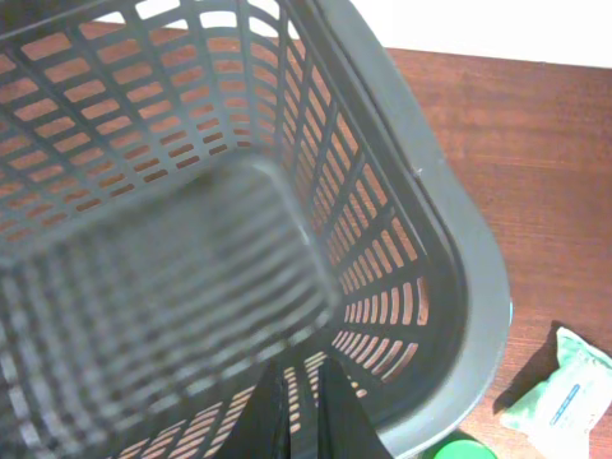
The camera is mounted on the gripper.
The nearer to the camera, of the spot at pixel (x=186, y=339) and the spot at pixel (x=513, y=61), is the spot at pixel (x=186, y=339).
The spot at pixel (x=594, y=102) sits 20.3 inches from the camera.
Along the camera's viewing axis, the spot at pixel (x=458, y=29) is 19.6 inches out.
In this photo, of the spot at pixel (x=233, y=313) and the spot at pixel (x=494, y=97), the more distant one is the spot at pixel (x=494, y=97).
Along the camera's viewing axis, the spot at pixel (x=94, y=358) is 14.9 inches out.
